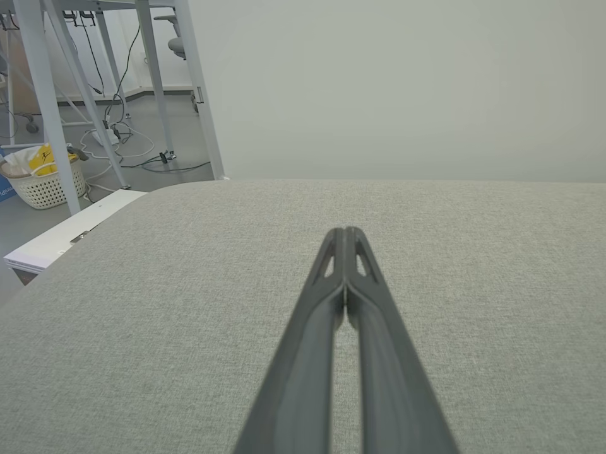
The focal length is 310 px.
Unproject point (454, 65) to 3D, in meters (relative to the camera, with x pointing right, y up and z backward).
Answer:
(0.291, 0.311, -0.549)

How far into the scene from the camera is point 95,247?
387mm

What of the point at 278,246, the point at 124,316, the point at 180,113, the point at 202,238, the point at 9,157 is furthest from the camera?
the point at 180,113

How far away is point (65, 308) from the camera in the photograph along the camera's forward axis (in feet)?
0.980

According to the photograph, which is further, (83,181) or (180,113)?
(180,113)

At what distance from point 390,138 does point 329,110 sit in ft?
0.485

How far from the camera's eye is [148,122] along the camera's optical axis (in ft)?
7.392

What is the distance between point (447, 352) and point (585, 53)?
644mm

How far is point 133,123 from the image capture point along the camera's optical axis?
226.7 centimetres

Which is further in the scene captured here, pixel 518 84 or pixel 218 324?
pixel 518 84

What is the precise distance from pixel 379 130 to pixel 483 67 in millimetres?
229

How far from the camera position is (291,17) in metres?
0.563

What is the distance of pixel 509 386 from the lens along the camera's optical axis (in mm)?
192

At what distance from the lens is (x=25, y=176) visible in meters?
1.235

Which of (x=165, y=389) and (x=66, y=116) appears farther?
(x=66, y=116)

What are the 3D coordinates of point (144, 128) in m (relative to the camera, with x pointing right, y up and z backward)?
(-1.046, 0.658, -2.113)

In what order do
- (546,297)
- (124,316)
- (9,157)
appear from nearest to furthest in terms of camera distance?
(546,297) < (124,316) < (9,157)

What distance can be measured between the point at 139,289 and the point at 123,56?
2860mm

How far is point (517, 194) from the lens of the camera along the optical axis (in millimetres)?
391

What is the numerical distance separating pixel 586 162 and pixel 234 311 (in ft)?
2.559

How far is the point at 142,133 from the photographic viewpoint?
2051mm

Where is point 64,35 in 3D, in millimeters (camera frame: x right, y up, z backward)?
(-835, 672, -1092)

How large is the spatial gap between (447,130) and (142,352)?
0.646 metres
